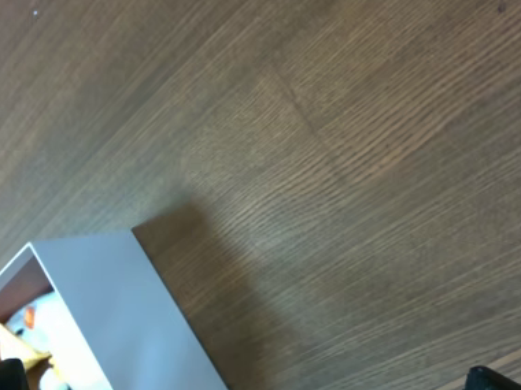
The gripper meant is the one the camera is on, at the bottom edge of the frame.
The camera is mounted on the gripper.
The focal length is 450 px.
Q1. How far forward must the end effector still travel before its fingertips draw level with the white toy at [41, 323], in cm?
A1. Approx. 17.3 cm.

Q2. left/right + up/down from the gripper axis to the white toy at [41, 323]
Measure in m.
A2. Go 0.145 m to the left and 0.119 m down.

